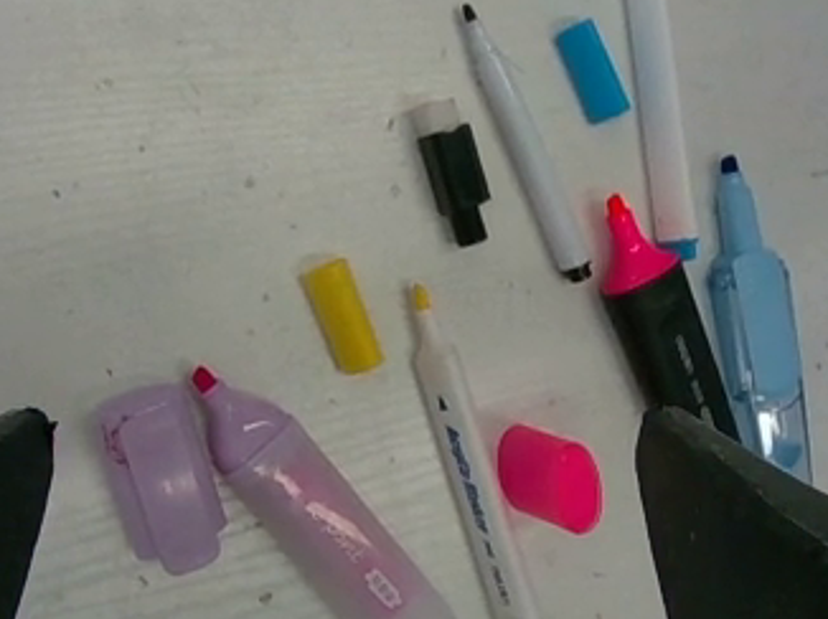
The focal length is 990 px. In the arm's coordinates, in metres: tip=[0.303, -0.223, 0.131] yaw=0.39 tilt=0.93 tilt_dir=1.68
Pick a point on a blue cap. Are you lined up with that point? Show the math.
Blue cap: pixel (585, 57)
Going straight down, the gripper lands at: (220, 377)
Offset right in the picture: about 0.108 m
Offset up in the picture: about 0.093 m
Picture right, in the arm's axes = (cos(yaw), sin(yaw)) = (cos(0.39), sin(0.39)) = (0.925, 0.380)
Picture up, in the arm's axes = (-sin(yaw), cos(yaw)) = (-0.380, 0.925)
Move = offset right * picture right + offset up * picture up = 0.108 * (0.925, 0.380) + 0.093 * (-0.380, 0.925) = (0.065, 0.127) m
Target = tip + move = (0.303, -0.223) + (0.065, 0.127) = (0.368, -0.096) m
Length of the move = sqrt(0.065^2 + 0.127^2) = 0.143 m
Lined up (within 0.02 m)? 0.143 >= 0.02, so no
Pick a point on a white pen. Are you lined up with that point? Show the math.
White pen: pixel (562, 234)
Going straight down, the gripper lands at: (220, 377)
Offset right in the picture: about 0.101 m
Offset up in the picture: about 0.040 m
Picture right, in the arm's axes = (cos(yaw), sin(yaw)) = (cos(0.39), sin(0.39)) = (0.925, 0.380)
Picture up, in the arm's axes = (-sin(yaw), cos(yaw)) = (-0.380, 0.925)
Move = offset right * picture right + offset up * picture up = 0.101 * (0.925, 0.380) + 0.040 * (-0.380, 0.925) = (0.078, 0.075) m
Target = tip + move = (0.303, -0.223) + (0.078, 0.075) = (0.381, -0.148) m
Length of the move = sqrt(0.078^2 + 0.075^2) = 0.108 m
Lined up (within 0.02 m)? 0.108 >= 0.02, so no
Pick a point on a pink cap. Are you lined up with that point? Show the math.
Pink cap: pixel (544, 473)
Going straight down, the gripper lands at: (220, 377)
Offset right in the picture: about 0.086 m
Offset up in the picture: about -0.028 m
Picture right, in the arm's axes = (cos(yaw), sin(yaw)) = (cos(0.39), sin(0.39)) = (0.925, 0.380)
Picture up, in the arm's axes = (-sin(yaw), cos(yaw)) = (-0.380, 0.925)
Move = offset right * picture right + offset up * picture up = 0.086 * (0.925, 0.380) + (-0.028) * (-0.380, 0.925) = (0.090, 0.007) m
Target = tip + move = (0.303, -0.223) + (0.090, 0.007) = (0.393, -0.216) m
Length of the move = sqrt(0.090^2 + 0.007^2) = 0.090 m
Lined up (within 0.02 m)? 0.090 >= 0.02, so no
